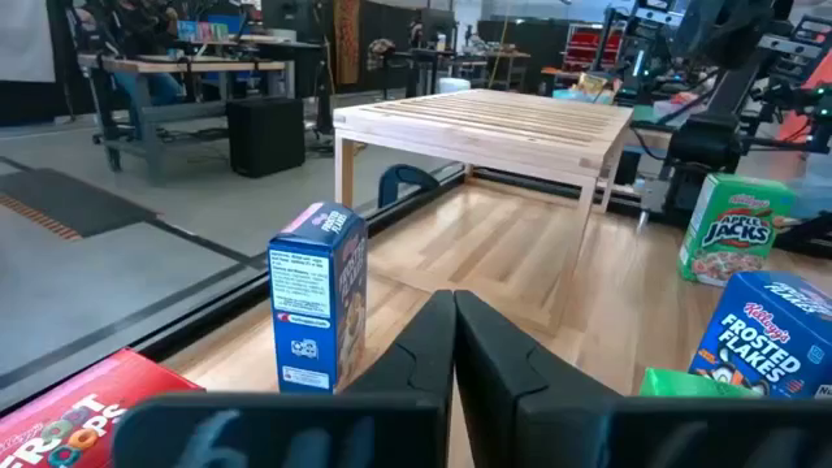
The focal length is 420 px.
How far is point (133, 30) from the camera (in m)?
2.957
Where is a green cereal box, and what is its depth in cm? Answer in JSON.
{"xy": [729, 238], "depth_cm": 46.6}
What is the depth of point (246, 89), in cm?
395.9
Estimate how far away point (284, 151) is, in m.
3.536
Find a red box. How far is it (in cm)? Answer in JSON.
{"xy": [56, 433], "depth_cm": 11.6}
